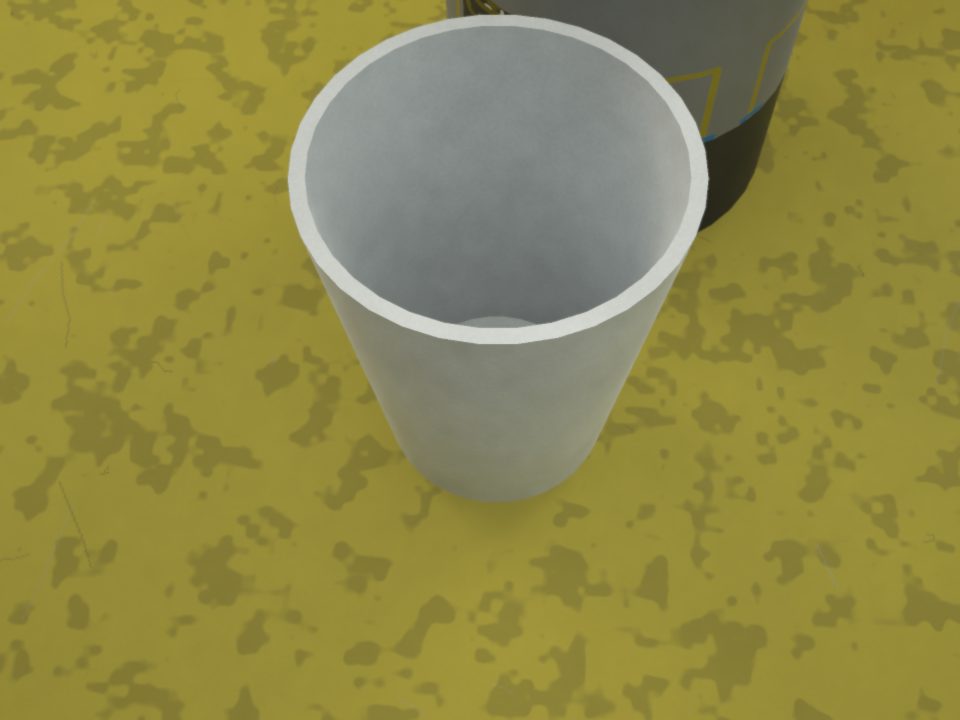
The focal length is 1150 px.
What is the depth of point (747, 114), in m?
0.277
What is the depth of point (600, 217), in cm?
25.1
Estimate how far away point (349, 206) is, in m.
0.233
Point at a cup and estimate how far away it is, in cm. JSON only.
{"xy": [497, 233], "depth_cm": 27.0}
